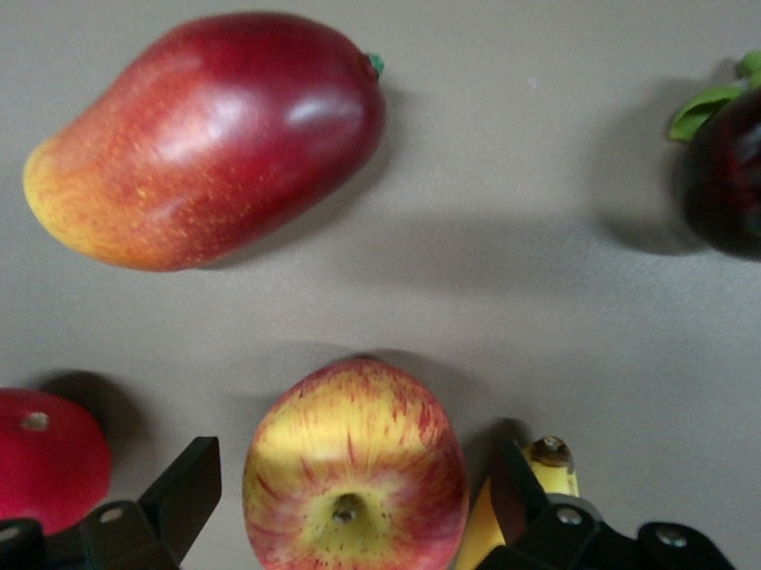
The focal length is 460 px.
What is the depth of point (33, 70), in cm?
18.3
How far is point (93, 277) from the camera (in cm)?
19.2
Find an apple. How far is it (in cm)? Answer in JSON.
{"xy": [354, 480], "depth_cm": 12.9}
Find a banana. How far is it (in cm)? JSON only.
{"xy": [548, 456], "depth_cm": 16.8}
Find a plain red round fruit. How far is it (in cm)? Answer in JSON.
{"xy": [54, 448], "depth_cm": 15.6}
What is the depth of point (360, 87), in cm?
13.7
